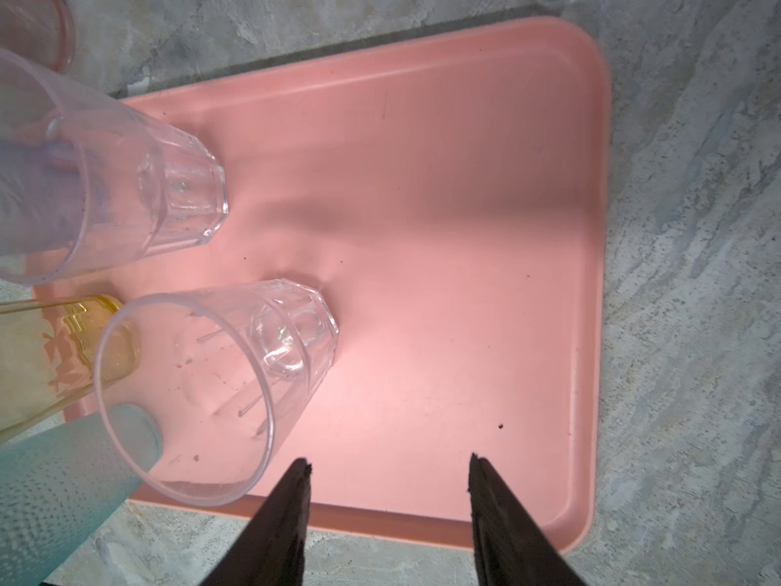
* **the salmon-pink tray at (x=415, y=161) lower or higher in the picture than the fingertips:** higher
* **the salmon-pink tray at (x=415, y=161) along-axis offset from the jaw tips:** 12.8 cm
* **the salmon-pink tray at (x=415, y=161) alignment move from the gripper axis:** right 1.8 cm, up 6.4 cm
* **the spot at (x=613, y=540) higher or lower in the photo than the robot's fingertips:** lower
